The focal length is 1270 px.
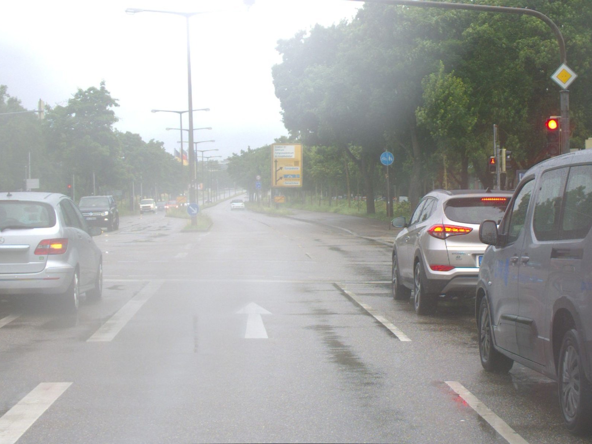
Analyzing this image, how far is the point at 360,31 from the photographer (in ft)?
239

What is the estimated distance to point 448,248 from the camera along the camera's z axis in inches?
622

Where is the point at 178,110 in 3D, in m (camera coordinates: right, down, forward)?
(-5.30, -5.01, 57.21)

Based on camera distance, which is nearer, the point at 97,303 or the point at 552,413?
the point at 552,413

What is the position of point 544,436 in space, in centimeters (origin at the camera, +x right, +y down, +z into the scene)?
(142, 122, 727)

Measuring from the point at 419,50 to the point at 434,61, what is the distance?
3.12 ft

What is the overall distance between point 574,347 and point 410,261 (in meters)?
11.5

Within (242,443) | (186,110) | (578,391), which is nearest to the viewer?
(578,391)

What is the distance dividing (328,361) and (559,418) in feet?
14.7

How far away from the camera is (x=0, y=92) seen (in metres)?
24.1

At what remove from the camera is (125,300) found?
18.5 metres

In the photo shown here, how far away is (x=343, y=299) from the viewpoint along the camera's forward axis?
19.0 metres

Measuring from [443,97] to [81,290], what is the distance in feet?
135

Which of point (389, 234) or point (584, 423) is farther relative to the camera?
point (389, 234)

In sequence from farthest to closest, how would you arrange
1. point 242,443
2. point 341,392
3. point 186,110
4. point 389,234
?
1. point 186,110
2. point 389,234
3. point 341,392
4. point 242,443

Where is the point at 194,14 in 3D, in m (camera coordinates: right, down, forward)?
(-4.61, -9.36, 57.38)

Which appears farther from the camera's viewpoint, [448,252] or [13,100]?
[13,100]

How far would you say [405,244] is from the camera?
52.1 feet

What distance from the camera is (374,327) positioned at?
14.4m

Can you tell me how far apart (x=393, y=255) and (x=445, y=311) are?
0.94 metres

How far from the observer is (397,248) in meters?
15.9

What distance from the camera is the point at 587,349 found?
725 centimetres

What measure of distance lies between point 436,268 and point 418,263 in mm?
231
